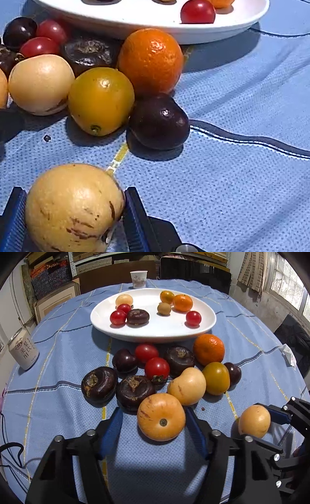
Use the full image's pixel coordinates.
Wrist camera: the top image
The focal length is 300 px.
Give me the depth of the speckled yellow fruit at 74,214. (in inches) -> Roughly 3.8 in.
The surface at 82,137 — depth (inches)? -> Roughly 6.7 in.
From the camera, how far is the surface at 159,110 (inches)? -> Roughly 6.2 in.
More than 3.2 in between the camera and the surface at 185,219? -> Yes.
i need the depth for the surface at 196,81
(in inches) -> Roughly 8.5 in.
